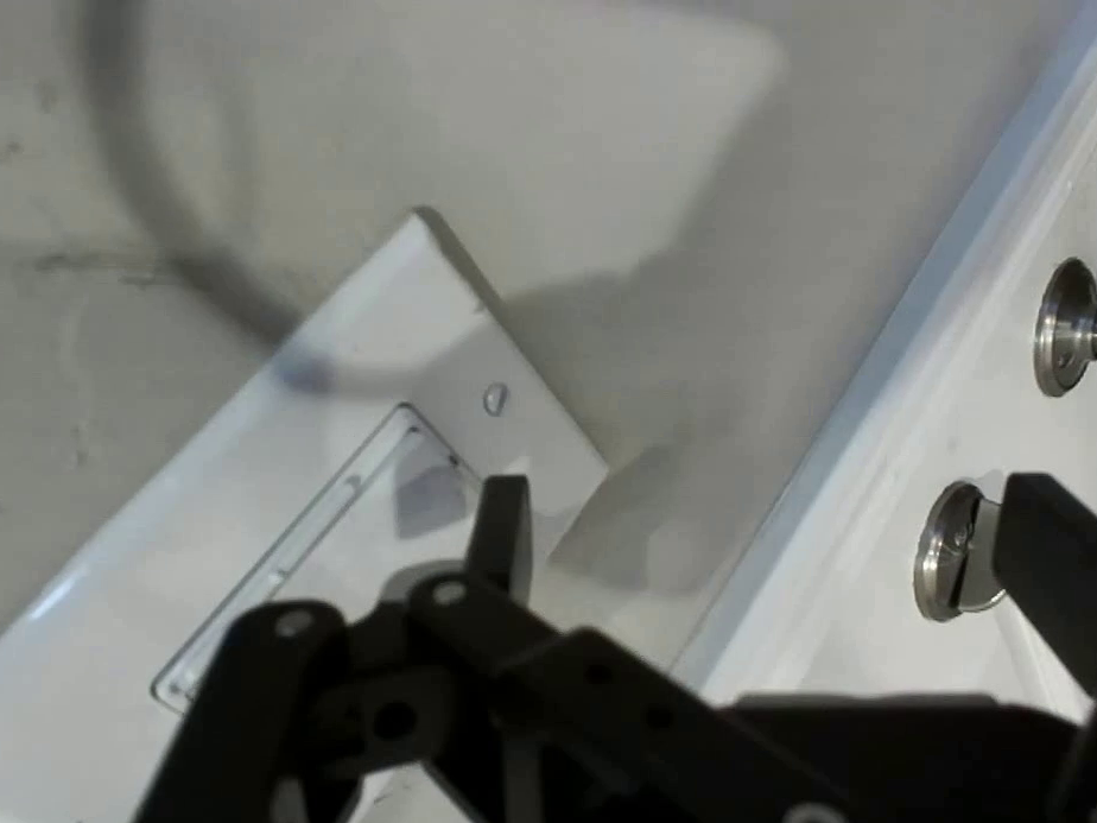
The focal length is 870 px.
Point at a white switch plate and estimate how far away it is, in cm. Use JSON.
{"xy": [309, 497], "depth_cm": 15.9}
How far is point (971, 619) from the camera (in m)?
0.416
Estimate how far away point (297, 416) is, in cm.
15.6
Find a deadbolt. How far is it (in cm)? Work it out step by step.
Position in the image: (958, 586)
Edge pixels: (954, 482), (959, 613)
Span in the image = √((959 − 954)² + (613 − 482)²) = 131 px
Actual span ≈ 5.7 cm
Distance = focal length × actual span ÷ span in the image = 870 × 5.7 ÷ 131 = 37.9 cm
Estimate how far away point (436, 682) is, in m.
0.112
